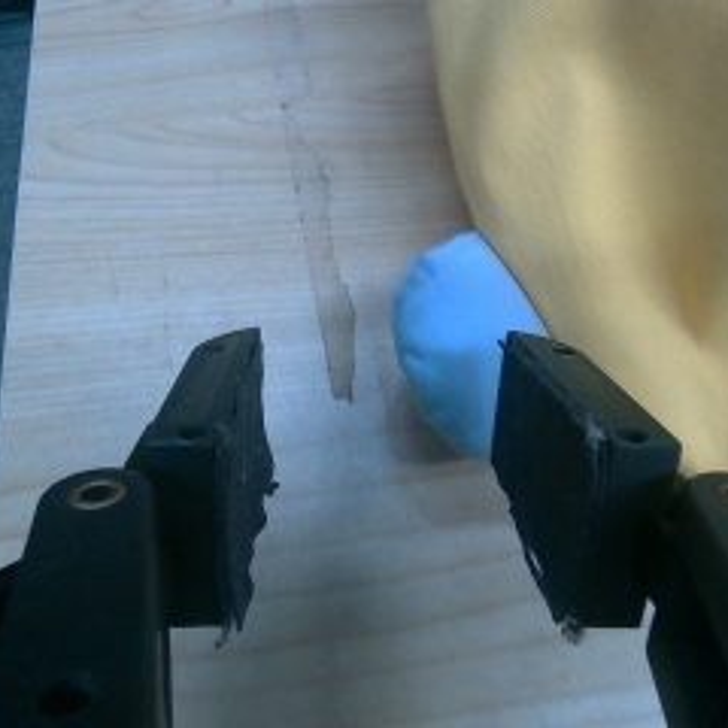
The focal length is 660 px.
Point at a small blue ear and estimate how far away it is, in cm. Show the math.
Position in the image: (462, 304)
Edge pixels: (411, 384), (533, 303)
Size in pixels = √((533 − 411)² + (384 − 303)²) = 146 px
Actual size ≈ 3.1 cm
Depth = focal length × actual size ÷ size in pixels = 660 × 3.1 ÷ 146 = 14.0 cm
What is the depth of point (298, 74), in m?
0.193
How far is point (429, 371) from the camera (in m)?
0.128
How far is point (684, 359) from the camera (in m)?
0.125
